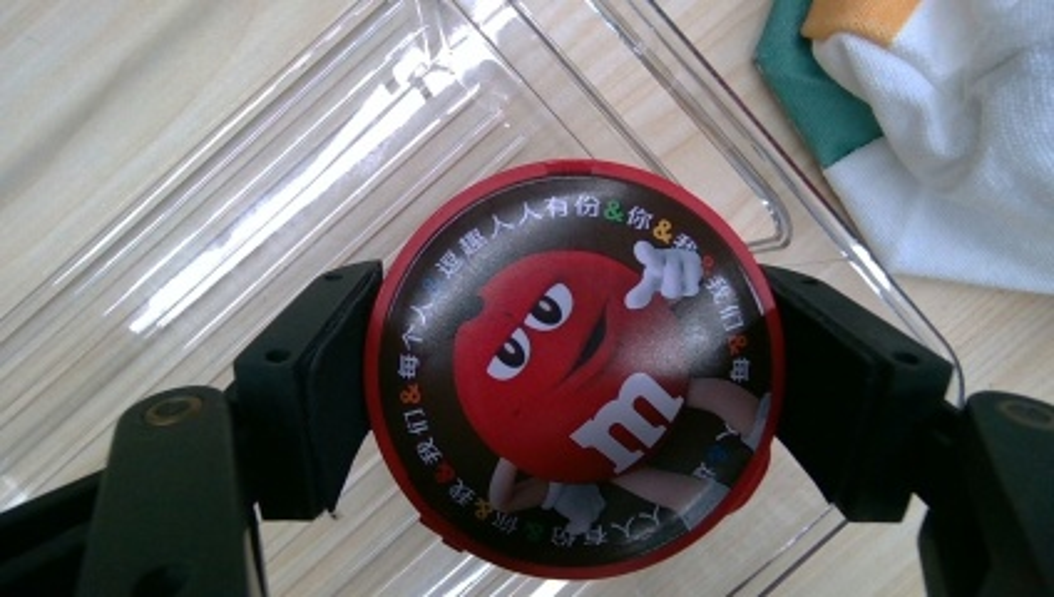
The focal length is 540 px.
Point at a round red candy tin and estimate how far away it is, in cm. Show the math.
Pixel: (575, 349)
Edges: (366, 369), (781, 369)
Span in pixels = 781 − 366 = 415 px
Real span ≈ 5.8 cm
Distance from the camera = focal length × real span ÷ span in pixels = 540 × 5.8 ÷ 415 = 7.5 cm
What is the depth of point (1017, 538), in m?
0.051
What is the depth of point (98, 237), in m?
0.160
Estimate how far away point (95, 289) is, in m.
0.160
